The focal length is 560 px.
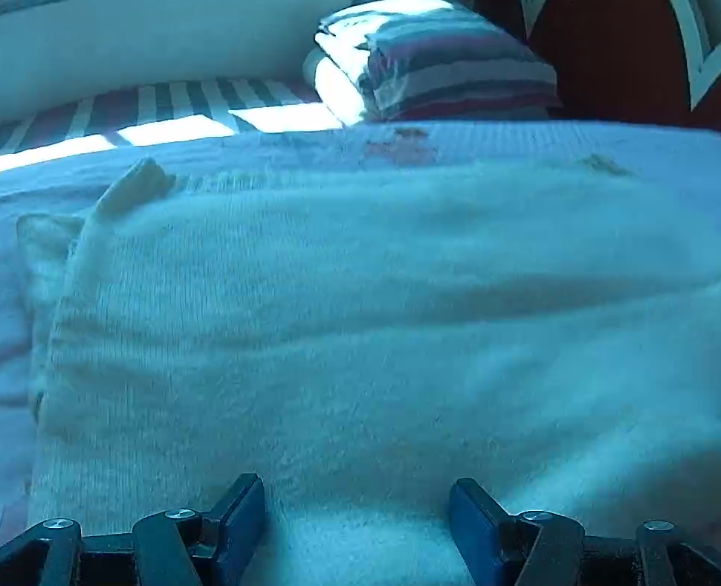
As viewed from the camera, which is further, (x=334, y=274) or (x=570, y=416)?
(x=334, y=274)

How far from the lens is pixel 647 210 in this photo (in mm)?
322

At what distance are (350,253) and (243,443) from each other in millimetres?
109

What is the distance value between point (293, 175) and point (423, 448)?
20.7cm

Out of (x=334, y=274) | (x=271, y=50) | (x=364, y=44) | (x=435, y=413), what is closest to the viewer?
(x=435, y=413)

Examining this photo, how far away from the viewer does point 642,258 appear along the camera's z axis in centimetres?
27.0

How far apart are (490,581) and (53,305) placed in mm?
201

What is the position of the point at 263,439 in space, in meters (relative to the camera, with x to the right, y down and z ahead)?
(-0.030, 0.044, 0.164)

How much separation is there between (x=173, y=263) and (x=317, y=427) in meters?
0.106

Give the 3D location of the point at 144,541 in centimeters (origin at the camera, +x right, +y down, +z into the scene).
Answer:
(-3.9, 4.3, 8.7)

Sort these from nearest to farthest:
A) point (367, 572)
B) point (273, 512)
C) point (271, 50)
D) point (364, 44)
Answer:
point (367, 572) → point (273, 512) → point (364, 44) → point (271, 50)

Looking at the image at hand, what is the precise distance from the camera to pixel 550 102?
1.287m

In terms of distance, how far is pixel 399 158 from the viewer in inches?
15.42

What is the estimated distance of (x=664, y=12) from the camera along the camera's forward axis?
1.058 m

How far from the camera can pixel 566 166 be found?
368 mm

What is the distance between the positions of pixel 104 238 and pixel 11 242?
0.083m

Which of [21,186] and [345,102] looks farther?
[345,102]

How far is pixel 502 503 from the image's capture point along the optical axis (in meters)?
0.149

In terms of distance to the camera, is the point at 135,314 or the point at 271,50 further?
the point at 271,50

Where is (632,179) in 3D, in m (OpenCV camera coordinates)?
(0.197, -0.087, 0.367)

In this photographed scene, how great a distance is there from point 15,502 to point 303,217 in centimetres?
18.1

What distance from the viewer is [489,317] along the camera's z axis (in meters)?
0.219

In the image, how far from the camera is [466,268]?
240 millimetres
